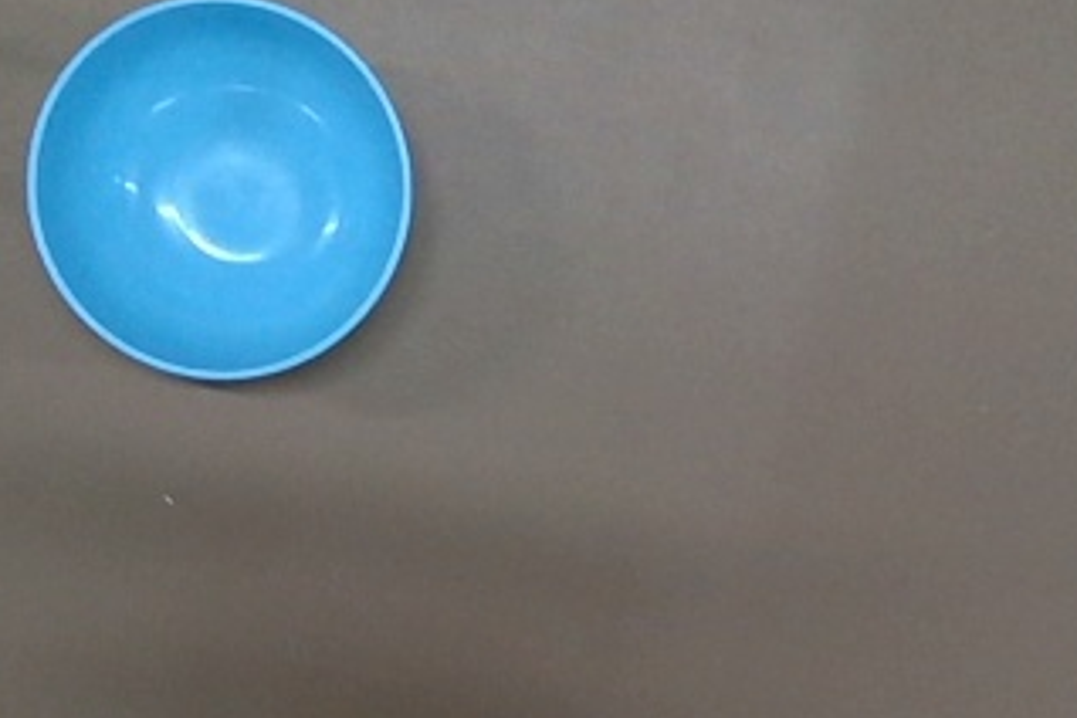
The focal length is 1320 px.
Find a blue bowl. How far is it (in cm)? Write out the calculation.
Location: (218, 167)
Edges: (28, 186), (411, 186)
Size in the image = 411 - 28 = 383 px
Actual size: about 13.4 cm
Distance from the camera = focal length * actual size / size in the image = 1320 * 13.4 / 383 = 46.2 cm
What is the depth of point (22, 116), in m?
0.506
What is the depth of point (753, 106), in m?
0.516
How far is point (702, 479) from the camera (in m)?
0.531
